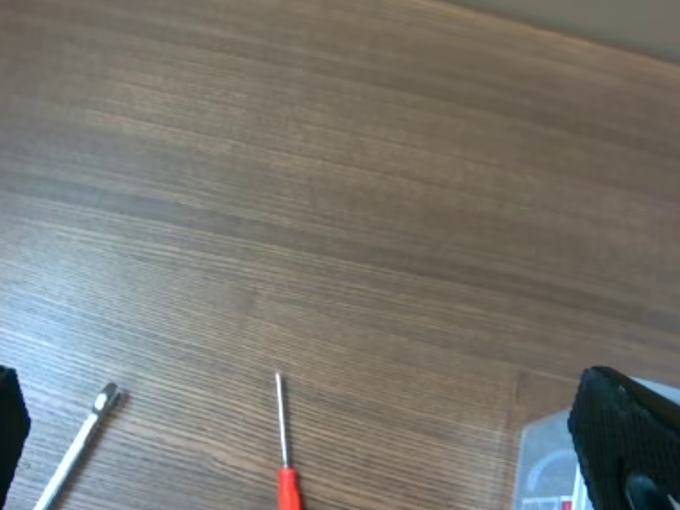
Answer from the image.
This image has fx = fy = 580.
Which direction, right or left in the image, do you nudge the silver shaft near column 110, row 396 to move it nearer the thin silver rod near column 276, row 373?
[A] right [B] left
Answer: A
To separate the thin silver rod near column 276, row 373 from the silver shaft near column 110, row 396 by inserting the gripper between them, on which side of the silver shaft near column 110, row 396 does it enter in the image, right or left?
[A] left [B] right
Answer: B
